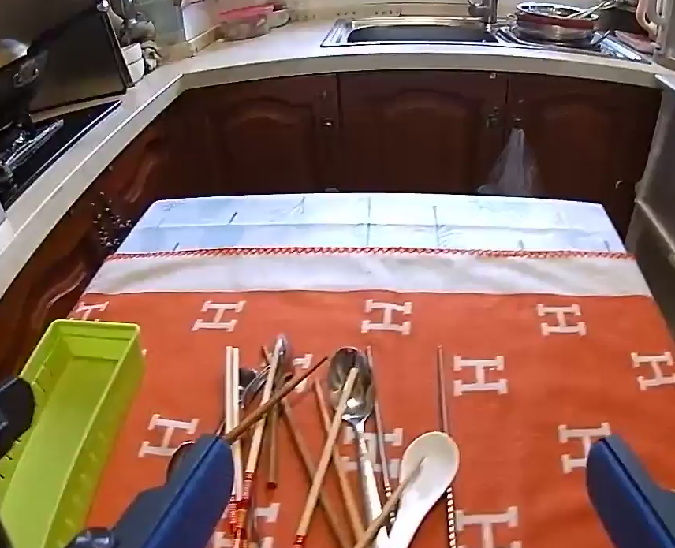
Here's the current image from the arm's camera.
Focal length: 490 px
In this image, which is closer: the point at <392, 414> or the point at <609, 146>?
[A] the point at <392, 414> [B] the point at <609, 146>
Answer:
A
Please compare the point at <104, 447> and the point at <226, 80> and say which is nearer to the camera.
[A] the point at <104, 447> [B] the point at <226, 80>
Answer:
A
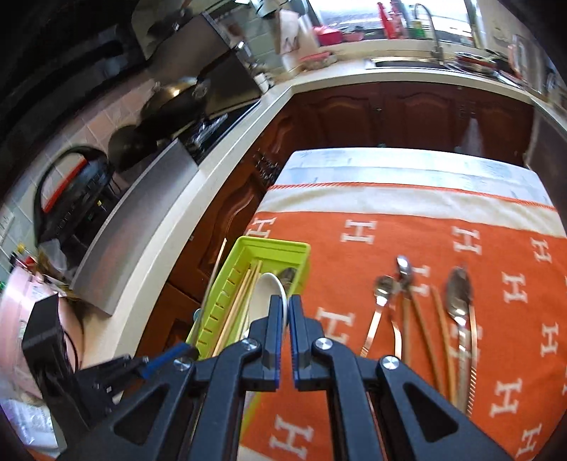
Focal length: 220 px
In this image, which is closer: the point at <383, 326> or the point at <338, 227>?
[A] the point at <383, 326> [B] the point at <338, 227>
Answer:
A
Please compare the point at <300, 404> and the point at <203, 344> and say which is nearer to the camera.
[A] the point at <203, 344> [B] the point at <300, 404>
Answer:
B
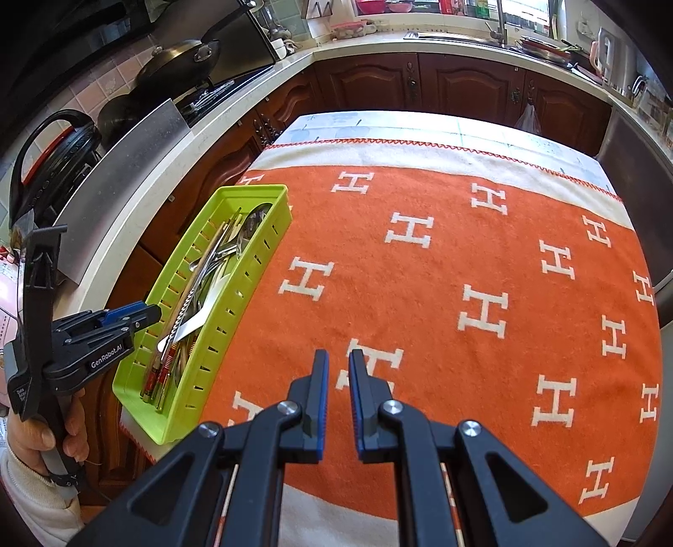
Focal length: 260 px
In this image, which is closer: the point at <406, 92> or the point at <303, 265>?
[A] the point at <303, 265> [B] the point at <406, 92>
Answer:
A
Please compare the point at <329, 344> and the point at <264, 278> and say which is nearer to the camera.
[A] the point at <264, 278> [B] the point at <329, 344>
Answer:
B
